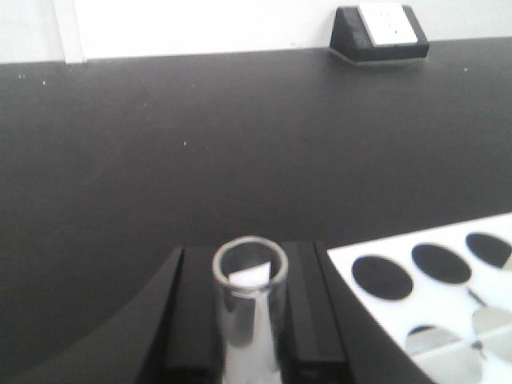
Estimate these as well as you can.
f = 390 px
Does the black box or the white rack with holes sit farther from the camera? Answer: black box
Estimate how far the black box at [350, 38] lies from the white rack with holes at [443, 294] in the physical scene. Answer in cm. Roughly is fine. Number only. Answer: 59
